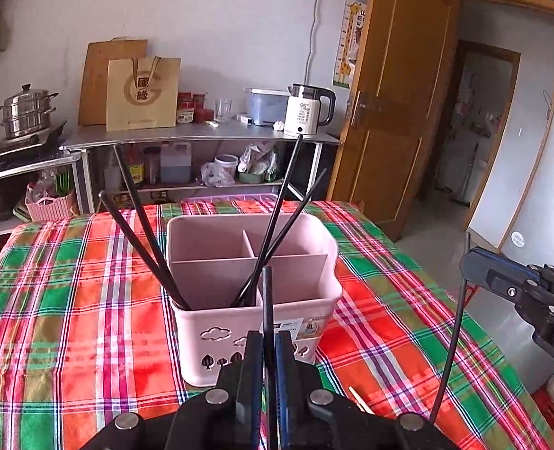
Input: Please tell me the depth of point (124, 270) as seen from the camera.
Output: 15.0 in.
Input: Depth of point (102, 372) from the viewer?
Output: 9.3 in.
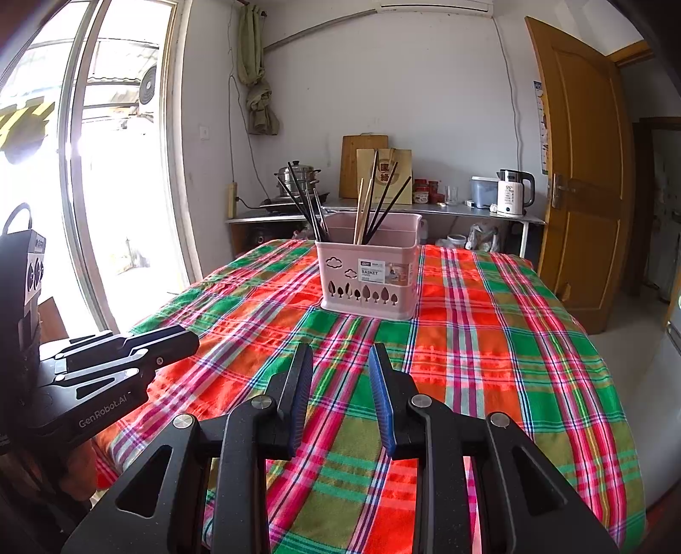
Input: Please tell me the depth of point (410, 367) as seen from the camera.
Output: 11.2 in.
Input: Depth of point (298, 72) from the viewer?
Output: 56.6 in.
